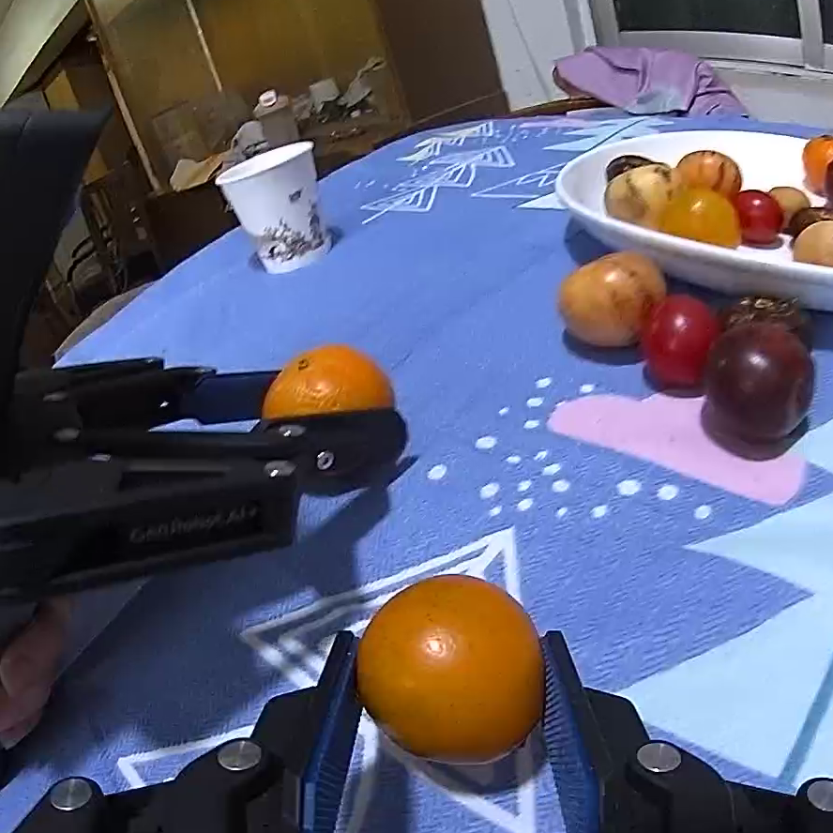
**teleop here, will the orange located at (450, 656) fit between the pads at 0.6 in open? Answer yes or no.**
no

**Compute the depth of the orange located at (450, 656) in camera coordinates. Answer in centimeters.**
10.2 cm

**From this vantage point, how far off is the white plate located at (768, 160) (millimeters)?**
316 mm

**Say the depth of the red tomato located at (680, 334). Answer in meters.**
0.185 m

